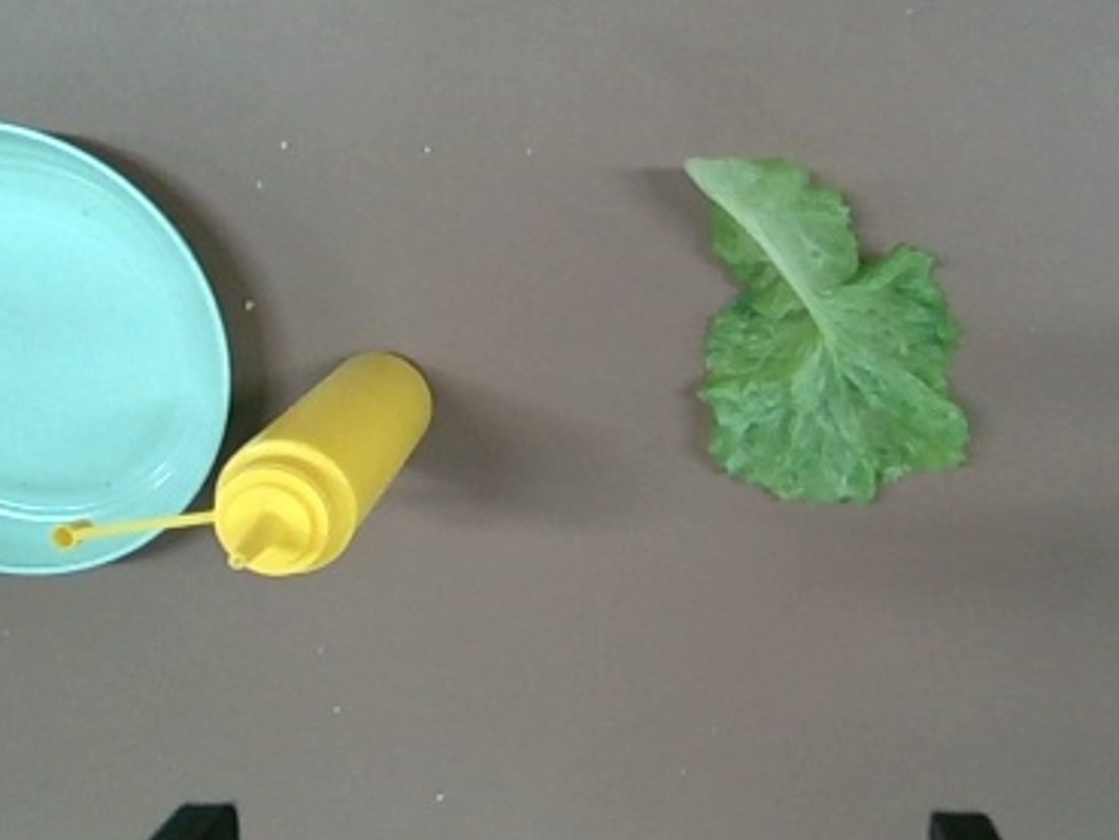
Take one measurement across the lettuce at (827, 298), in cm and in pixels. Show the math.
Real size ≈ 14.0 cm
Edge pixels: (821, 182), (838, 500)
Size in pixels = √((838 - 821)² + (500 - 182)²) = 318 px
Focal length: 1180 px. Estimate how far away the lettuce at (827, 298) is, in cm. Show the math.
Depth = focal length · real size / size in pixels = 1180 · 14.0 / 318 = 51.9 cm
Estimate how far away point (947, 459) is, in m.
0.516
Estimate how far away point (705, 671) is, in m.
0.557
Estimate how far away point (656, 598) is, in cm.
54.7
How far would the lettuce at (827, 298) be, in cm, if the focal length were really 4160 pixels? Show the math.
Depth = focal length · real size / size in pixels = 4160 · 14.0 / 318 = 183.1 cm
